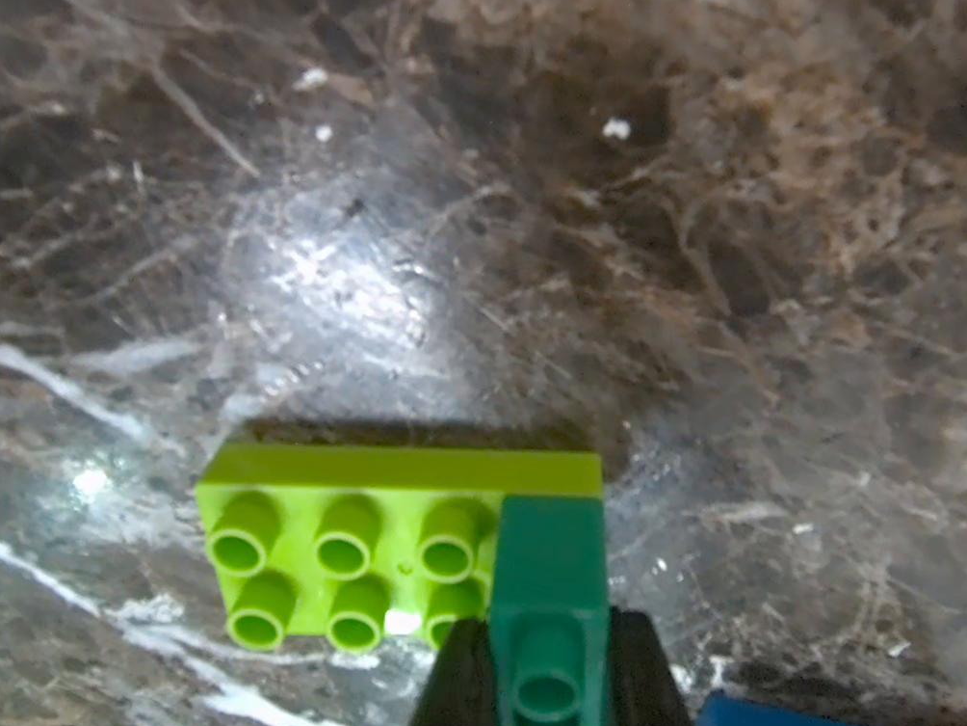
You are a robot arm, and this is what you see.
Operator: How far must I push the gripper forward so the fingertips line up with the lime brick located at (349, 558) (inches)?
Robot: approximately 0.4 inches
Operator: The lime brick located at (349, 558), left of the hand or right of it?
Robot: left
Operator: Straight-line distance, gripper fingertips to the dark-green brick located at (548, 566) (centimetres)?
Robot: approximately 1.6 centimetres
